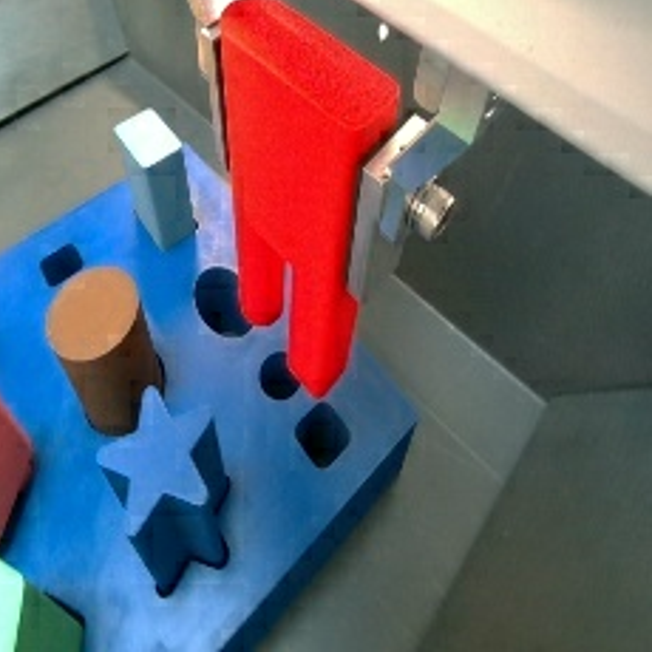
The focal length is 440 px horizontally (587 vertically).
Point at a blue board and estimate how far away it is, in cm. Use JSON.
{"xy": [301, 471], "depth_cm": 20.9}
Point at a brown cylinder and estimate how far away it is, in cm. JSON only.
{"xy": [97, 324], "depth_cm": 19.1}
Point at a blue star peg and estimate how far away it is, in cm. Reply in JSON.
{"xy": [171, 483], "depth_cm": 15.6}
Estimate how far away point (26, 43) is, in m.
0.455
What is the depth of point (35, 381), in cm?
23.6
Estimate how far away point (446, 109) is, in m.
0.094
